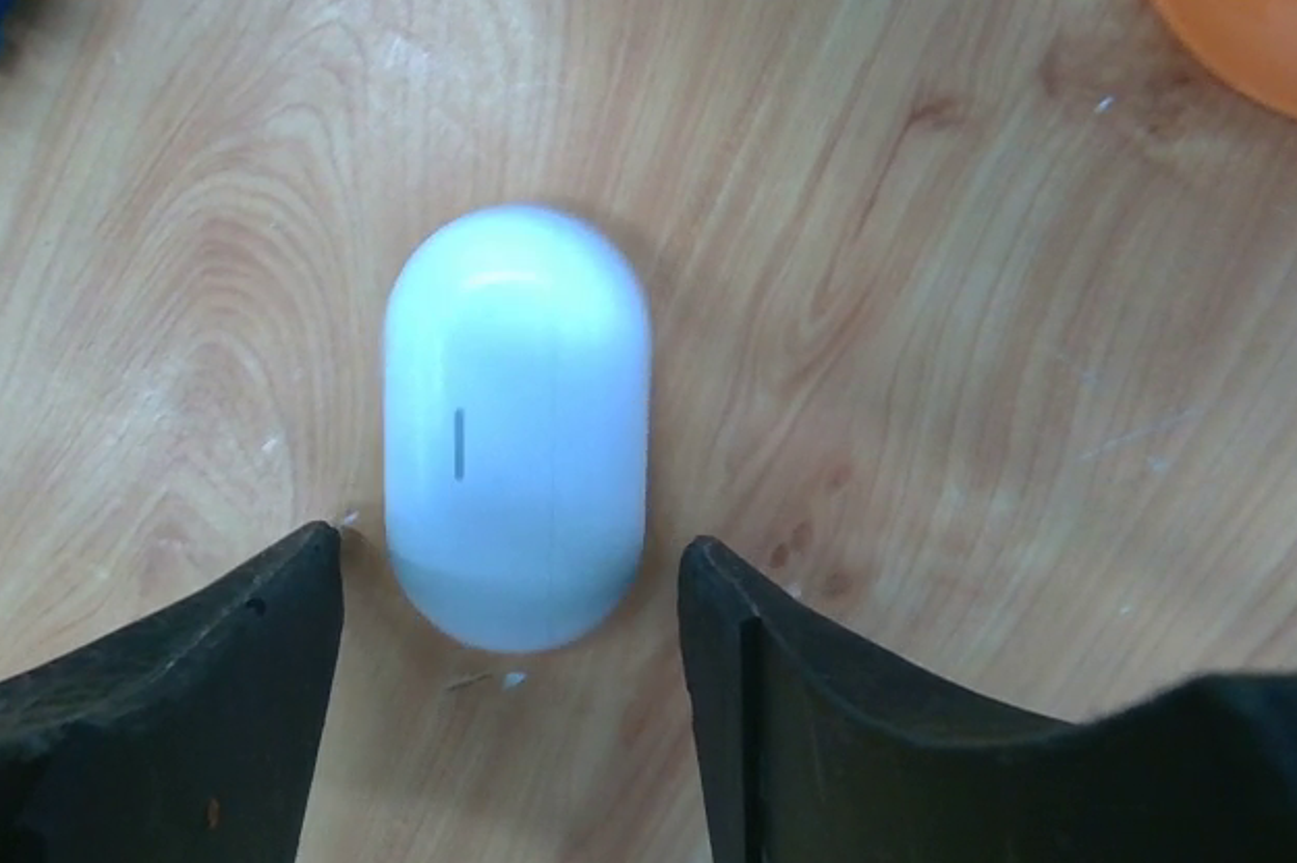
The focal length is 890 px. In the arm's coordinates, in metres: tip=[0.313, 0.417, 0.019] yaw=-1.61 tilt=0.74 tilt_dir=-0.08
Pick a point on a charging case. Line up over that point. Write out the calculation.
Charging case: at (519, 424)
Going straight down, the gripper lands at: (507, 552)
Offset right in the image ≈ 0.002 m
Offset up in the image ≈ 0.024 m
Image right, in the arm's axes = (cos(yaw), sin(yaw)) = (cos(-1.61), sin(-1.61)) = (-0.039, -0.999)
Image up, in the arm's axes = (-sin(yaw), cos(yaw)) = (0.999, -0.039)
Move = offset right × image right + offset up × image up = 0.002 × (-0.039, -0.999) + 0.024 × (0.999, -0.039) = (0.024, -0.003) m
Target = tip + move = (0.313, 0.417) + (0.024, -0.003) = (0.337, 0.414) m
Length of the move = √(0.024² + (-0.003)²) = 0.024 m
Lined up already (within 0.02 m)? 0.024 ≥ 0.02, so no
